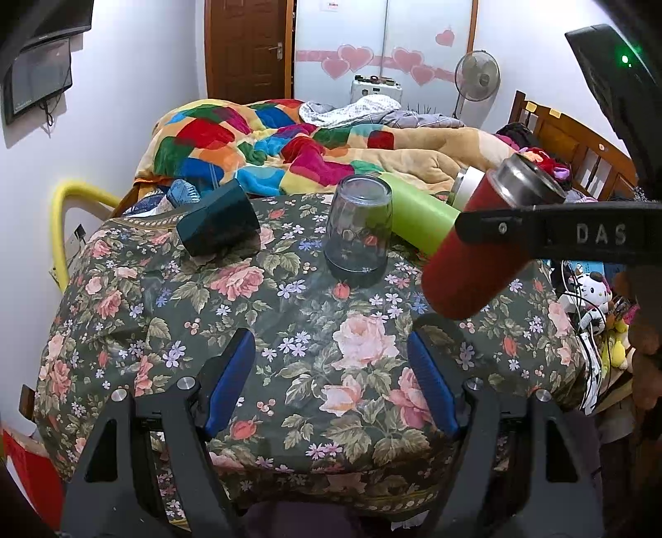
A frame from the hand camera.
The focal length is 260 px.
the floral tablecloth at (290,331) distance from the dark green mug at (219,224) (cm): 14
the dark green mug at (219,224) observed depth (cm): 25
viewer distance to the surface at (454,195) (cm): 30
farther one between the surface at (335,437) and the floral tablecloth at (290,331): floral tablecloth at (290,331)
